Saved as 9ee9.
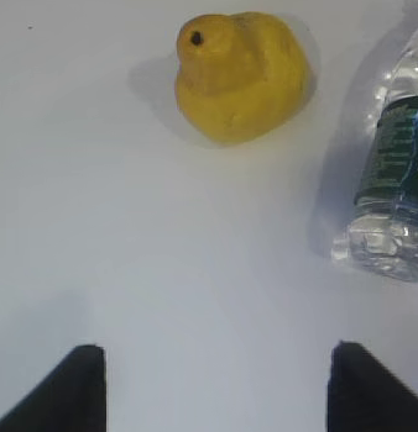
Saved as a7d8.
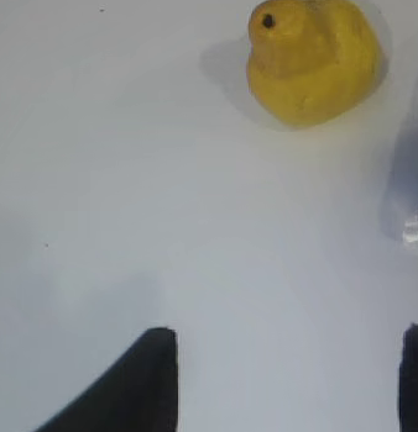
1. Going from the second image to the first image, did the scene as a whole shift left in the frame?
yes
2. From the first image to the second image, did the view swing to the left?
yes
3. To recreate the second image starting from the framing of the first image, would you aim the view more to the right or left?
left
